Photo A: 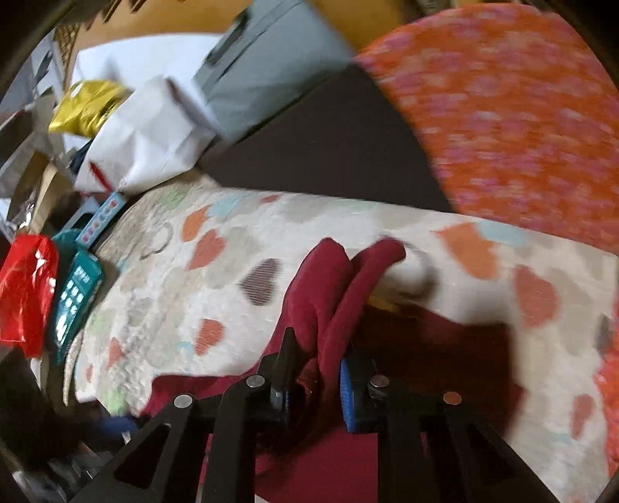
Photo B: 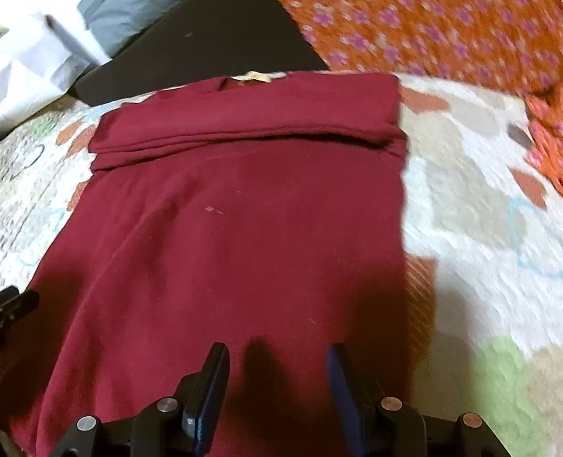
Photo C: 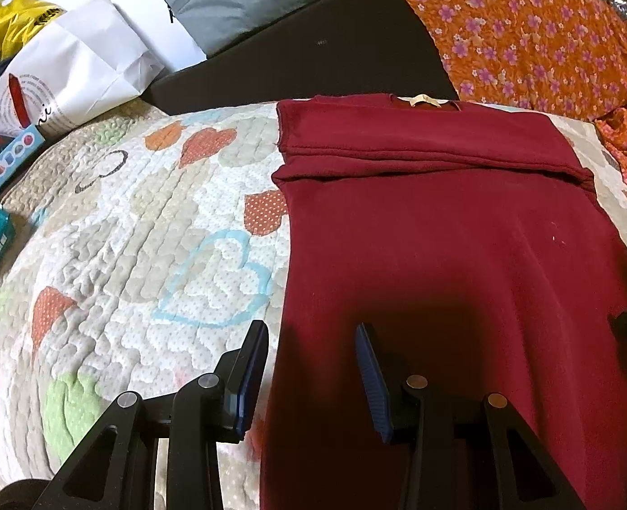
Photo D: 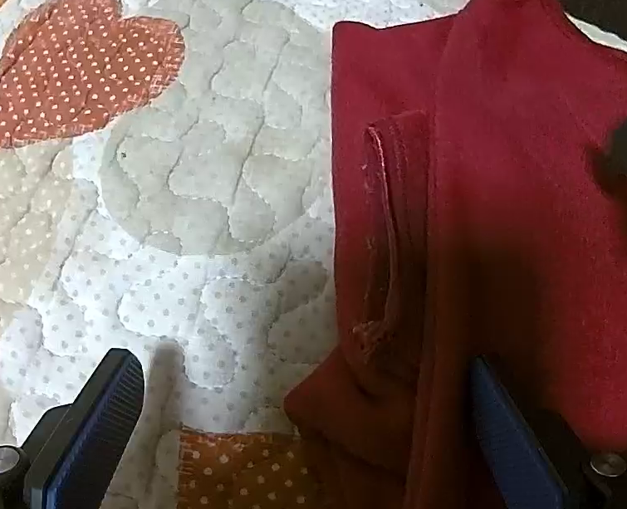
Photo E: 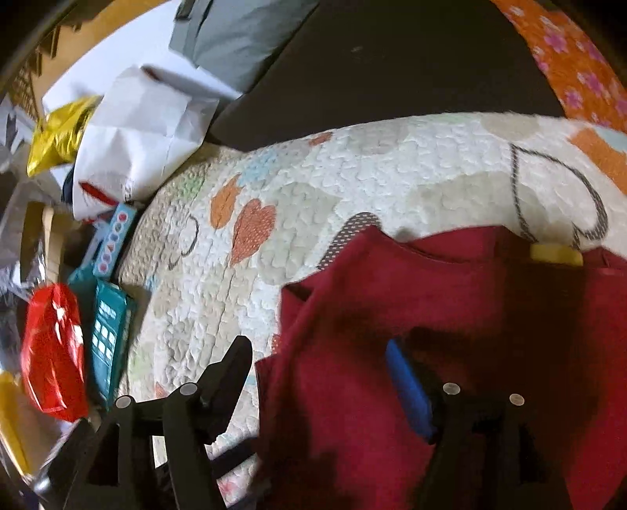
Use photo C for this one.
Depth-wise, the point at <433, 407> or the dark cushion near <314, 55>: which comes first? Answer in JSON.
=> {"result": "point at <433, 407>"}
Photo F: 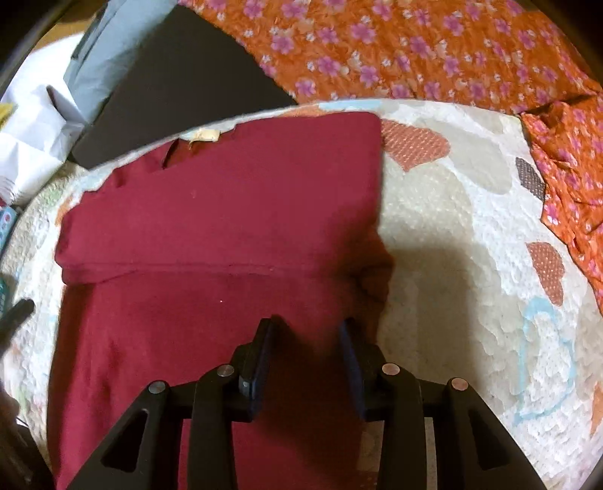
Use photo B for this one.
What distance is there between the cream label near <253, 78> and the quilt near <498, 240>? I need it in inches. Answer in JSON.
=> {"result_in": 14.9}
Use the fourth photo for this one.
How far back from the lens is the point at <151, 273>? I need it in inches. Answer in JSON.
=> {"result_in": 5.8}
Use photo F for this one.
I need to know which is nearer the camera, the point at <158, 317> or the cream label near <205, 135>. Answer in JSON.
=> {"result": "point at <158, 317>"}
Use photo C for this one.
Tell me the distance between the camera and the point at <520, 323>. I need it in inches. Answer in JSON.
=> {"result_in": 4.9}
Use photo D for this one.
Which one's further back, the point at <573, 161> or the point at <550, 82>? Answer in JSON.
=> {"result": "point at <550, 82>"}
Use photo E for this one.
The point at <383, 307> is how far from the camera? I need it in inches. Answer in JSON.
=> {"result_in": 5.8}
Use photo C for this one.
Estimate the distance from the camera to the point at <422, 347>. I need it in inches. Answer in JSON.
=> {"result_in": 5.1}
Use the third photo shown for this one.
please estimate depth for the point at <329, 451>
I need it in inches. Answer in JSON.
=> {"result_in": 4.0}
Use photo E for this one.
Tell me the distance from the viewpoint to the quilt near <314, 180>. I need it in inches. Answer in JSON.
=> {"result_in": 10.8}
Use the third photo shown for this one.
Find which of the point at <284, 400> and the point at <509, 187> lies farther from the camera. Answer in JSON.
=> {"result": "point at <509, 187>"}
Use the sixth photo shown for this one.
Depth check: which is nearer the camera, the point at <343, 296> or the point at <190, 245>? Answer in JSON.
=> {"result": "point at <343, 296>"}
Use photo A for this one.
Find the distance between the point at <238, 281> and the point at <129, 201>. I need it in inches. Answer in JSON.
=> {"result_in": 22.0}
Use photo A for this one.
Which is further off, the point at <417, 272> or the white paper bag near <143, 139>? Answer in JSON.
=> {"result": "white paper bag near <143, 139>"}
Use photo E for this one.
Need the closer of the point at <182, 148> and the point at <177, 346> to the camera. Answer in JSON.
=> {"result": "point at <177, 346>"}
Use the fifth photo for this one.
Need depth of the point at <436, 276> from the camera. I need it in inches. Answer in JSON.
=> {"result_in": 5.5}
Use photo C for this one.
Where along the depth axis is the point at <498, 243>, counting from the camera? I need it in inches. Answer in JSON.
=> {"result_in": 6.5}
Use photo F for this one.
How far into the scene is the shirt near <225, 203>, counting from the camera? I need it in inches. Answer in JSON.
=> {"result_in": 6.0}
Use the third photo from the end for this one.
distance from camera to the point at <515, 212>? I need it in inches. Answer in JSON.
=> {"result_in": 4.9}
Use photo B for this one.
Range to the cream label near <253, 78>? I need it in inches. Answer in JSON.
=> {"result_in": 15.1}
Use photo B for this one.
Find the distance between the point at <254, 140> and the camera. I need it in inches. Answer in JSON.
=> {"result_in": 10.6}
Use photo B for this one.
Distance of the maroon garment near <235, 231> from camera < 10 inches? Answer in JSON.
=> {"result": true}
